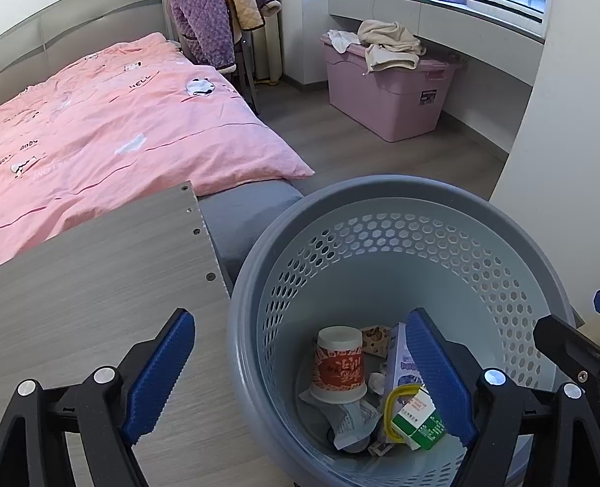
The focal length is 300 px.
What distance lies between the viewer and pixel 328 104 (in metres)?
1.77

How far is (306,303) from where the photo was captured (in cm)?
29.8

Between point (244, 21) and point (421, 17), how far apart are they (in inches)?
32.20

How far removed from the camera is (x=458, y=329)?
12.09 inches

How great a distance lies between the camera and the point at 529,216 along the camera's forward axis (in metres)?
0.81

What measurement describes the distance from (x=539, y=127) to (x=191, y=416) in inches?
40.90

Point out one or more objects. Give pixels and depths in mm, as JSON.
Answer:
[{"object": "grey wooden board", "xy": [52, 297], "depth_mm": 216}, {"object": "pink duvet", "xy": [101, 135], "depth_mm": 600}, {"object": "grey perforated trash basket", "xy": [244, 332], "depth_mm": 165}, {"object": "pink storage box", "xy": [390, 100], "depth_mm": 1289}]

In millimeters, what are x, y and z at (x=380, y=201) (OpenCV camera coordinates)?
(71, -37, 261)

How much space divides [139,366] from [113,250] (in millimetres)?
226

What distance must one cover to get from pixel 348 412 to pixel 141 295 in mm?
255

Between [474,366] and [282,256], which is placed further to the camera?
[282,256]

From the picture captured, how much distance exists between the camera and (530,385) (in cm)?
17.8

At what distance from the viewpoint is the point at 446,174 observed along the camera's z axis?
4.265 feet

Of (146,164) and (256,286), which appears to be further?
(146,164)

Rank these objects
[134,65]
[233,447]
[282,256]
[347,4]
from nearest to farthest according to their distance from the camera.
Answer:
[233,447]
[282,256]
[134,65]
[347,4]

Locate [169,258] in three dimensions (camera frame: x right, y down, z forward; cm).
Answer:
(-11.2, 1.3, 24.5)

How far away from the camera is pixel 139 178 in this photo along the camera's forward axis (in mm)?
458

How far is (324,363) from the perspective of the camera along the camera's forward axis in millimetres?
331
